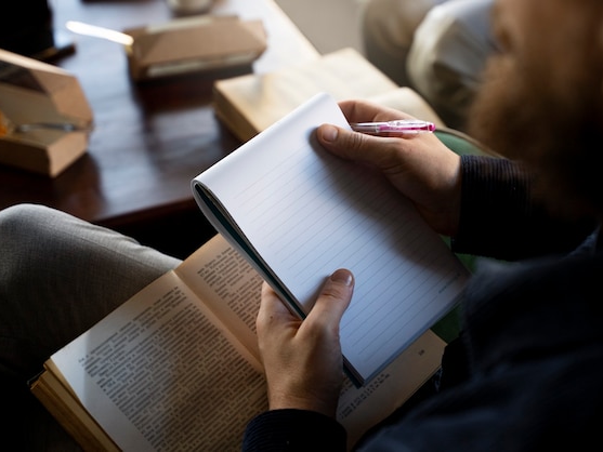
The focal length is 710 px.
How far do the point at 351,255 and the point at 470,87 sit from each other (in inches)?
30.0

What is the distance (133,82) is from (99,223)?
326 millimetres

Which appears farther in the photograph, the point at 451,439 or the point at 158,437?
the point at 158,437

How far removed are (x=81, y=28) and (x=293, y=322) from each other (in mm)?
813

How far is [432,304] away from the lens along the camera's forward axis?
723 millimetres

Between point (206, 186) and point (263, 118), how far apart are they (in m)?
0.44

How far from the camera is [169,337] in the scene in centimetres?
73

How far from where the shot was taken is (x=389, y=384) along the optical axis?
28.1 inches

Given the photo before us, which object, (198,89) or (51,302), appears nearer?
(51,302)

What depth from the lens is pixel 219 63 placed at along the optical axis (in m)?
1.21

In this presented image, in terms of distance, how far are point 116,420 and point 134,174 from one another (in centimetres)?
44

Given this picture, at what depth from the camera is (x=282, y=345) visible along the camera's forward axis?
2.18 feet

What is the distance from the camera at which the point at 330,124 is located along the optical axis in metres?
0.73

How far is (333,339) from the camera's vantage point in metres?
0.65

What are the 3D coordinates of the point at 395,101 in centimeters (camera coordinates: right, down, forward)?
(15, -20, 113)

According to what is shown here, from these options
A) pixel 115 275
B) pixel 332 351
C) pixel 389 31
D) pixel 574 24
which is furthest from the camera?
pixel 389 31

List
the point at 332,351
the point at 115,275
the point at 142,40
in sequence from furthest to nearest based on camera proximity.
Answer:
the point at 142,40 > the point at 115,275 > the point at 332,351

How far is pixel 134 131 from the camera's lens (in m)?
1.09

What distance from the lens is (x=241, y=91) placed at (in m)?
1.11

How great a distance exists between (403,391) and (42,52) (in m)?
0.86

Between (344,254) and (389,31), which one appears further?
(389,31)

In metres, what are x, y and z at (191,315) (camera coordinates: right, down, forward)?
(-0.12, 0.09, 0.74)

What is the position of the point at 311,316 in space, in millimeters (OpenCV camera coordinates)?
(9, 83, 649)
